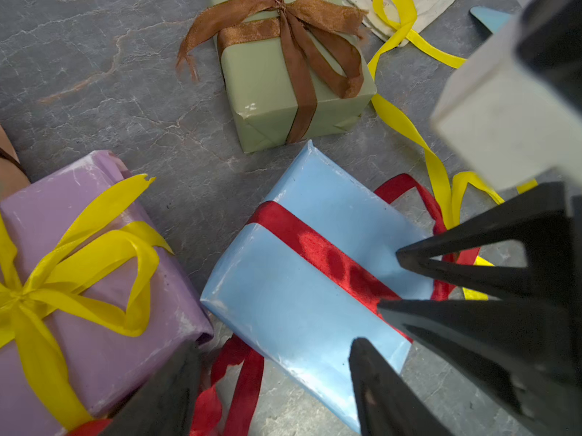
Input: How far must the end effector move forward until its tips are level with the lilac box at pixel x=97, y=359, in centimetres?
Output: Approximately 2.3 cm.
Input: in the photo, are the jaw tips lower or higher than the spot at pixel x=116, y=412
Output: In the photo, the jaw tips appear higher than the spot at pixel x=116, y=412.
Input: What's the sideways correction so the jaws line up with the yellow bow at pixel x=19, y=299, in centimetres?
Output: It's 13.1 cm left.
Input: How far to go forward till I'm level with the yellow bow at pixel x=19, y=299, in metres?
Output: Looks like 0.034 m.
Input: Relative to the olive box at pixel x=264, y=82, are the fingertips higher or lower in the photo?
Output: In the photo, the fingertips appear lower than the olive box at pixel x=264, y=82.
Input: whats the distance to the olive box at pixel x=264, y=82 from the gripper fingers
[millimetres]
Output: Close to 197 mm.
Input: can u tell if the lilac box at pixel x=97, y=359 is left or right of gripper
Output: My answer: left.
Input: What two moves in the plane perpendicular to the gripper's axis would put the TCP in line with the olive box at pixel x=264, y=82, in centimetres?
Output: In the gripper's own frame, pointing the fingers straight at the olive box at pixel x=264, y=82 calls for a shift of 0.3 cm left and 8.8 cm up.
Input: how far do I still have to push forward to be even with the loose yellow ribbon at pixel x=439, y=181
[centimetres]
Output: The loose yellow ribbon at pixel x=439, y=181: 20.7 cm.
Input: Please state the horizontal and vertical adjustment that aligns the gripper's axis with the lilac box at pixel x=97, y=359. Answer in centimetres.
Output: Move the gripper 9.2 cm left and 3.6 cm down.
